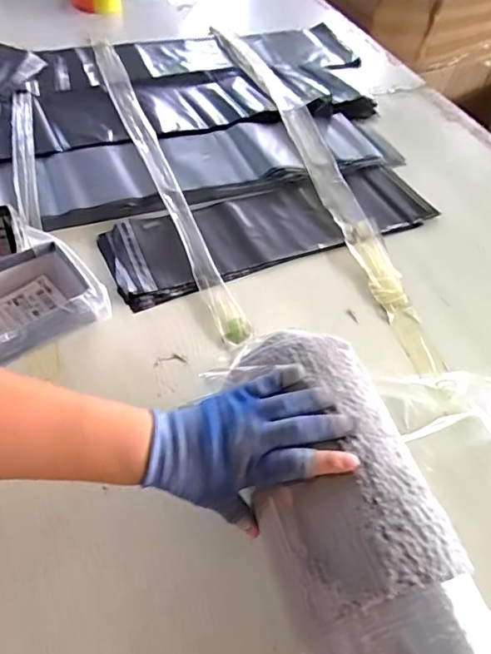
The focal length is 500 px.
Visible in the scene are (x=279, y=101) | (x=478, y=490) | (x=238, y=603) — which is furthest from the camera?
(x=279, y=101)

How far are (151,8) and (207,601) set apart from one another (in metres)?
1.282

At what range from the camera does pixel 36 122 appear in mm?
843

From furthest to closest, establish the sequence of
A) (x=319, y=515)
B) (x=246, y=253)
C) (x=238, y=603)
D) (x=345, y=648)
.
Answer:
(x=246, y=253)
(x=238, y=603)
(x=319, y=515)
(x=345, y=648)

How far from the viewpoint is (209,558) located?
1.550 ft

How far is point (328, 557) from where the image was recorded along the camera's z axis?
36.8 centimetres

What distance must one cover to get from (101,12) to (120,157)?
24.03 inches

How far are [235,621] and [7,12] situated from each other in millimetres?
1354

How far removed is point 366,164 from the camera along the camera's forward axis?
2.811 ft

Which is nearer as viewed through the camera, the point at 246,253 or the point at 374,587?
the point at 374,587

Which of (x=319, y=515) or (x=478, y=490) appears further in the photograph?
(x=478, y=490)

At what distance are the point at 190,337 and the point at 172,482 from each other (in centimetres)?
26.3

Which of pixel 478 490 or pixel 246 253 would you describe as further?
pixel 246 253

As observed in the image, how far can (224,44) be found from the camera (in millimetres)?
1106

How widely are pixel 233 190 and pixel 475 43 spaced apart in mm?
1264

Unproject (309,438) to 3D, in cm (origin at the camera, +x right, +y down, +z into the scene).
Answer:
(5.1, 9.1, 40.1)

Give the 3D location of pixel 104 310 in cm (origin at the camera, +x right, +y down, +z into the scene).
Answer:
(-16.5, -1.9, 58.1)

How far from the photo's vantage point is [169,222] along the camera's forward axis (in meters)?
0.767

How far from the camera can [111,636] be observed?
43.3cm

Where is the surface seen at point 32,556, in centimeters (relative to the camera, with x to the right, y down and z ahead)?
(-20.0, 21.5, 46.5)

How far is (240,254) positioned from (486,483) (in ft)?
1.408

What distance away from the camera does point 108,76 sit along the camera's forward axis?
992mm

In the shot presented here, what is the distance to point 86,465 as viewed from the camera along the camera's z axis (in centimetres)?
37.1
